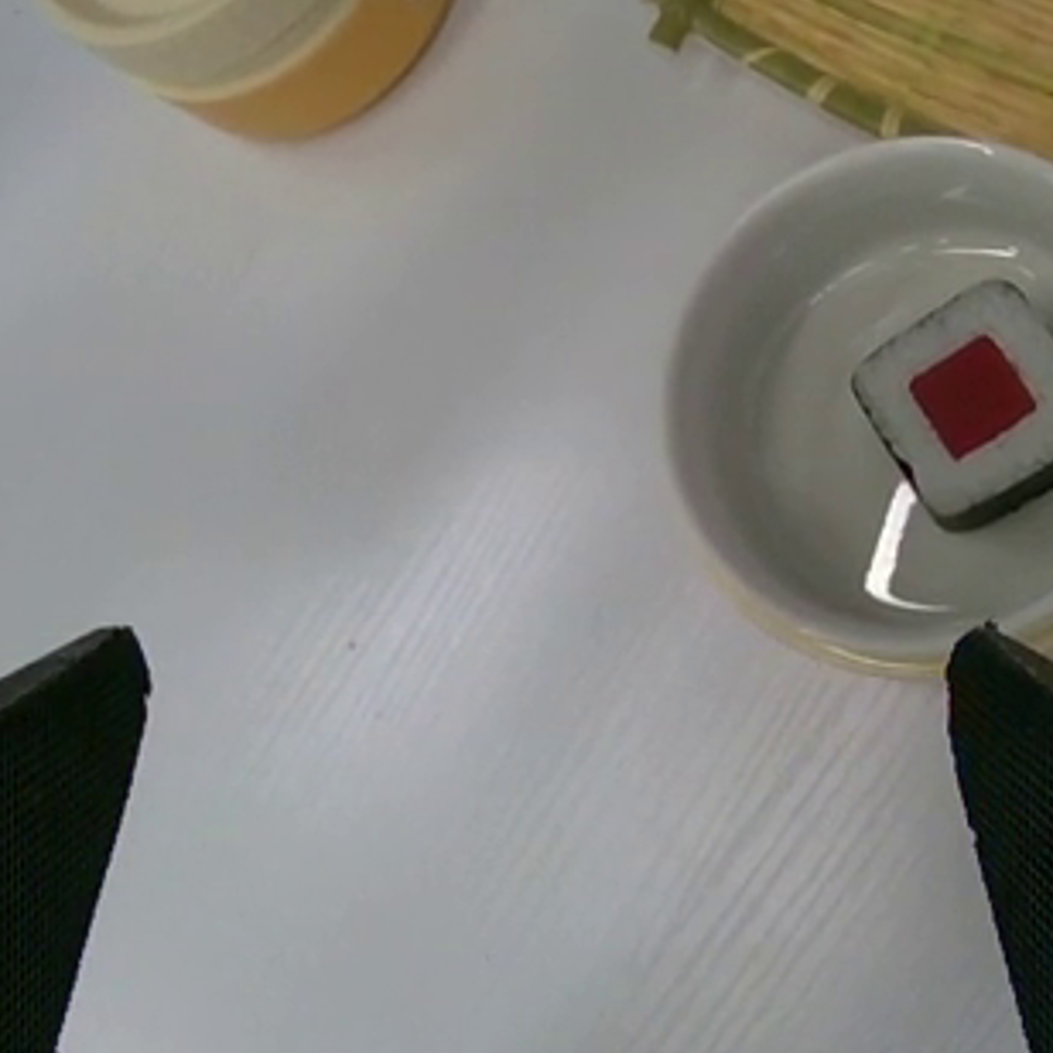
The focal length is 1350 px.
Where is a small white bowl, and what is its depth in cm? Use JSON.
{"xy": [818, 535], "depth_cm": 31.9}
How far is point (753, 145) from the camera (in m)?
0.358
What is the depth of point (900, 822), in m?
0.312
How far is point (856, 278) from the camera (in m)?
0.322
